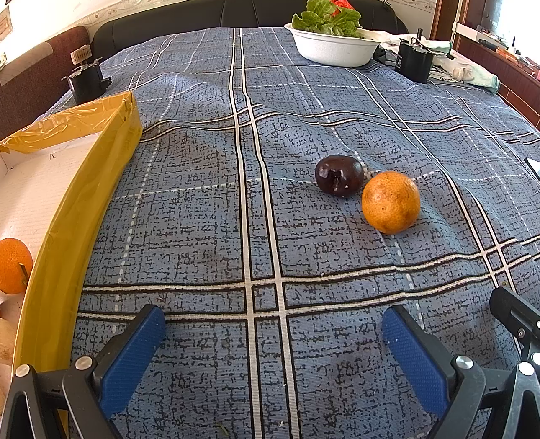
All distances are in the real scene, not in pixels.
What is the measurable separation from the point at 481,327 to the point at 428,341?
0.072 m

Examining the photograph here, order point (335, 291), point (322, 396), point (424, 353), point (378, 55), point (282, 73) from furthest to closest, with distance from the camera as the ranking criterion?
point (378, 55)
point (282, 73)
point (335, 291)
point (322, 396)
point (424, 353)

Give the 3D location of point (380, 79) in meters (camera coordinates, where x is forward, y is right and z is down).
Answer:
(0.286, 0.146, -0.189)

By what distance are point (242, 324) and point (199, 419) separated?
5.0cm

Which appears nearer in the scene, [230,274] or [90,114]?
[230,274]

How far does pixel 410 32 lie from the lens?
3.747 ft

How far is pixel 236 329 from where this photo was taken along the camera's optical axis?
4.34 inches

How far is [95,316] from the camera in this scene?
110 mm

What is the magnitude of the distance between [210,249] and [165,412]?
0.290ft

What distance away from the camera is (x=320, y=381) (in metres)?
0.094

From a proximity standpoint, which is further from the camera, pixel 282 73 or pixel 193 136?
pixel 282 73

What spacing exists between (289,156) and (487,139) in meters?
0.235

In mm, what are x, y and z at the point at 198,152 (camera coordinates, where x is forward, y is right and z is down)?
(188, -55, -51)

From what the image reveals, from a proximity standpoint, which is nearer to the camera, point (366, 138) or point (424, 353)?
point (424, 353)

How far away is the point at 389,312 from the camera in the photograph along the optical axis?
102mm

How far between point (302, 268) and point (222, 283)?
41mm

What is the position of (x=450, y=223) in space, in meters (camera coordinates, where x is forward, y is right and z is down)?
(0.148, 0.126, 0.002)

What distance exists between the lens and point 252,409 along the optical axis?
87 mm

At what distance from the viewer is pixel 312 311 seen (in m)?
0.115

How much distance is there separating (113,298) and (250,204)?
98 mm

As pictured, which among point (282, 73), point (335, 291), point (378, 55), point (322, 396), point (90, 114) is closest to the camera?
point (322, 396)

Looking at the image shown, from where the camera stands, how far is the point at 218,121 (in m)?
0.217

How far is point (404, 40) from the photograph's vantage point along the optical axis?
0.307 meters
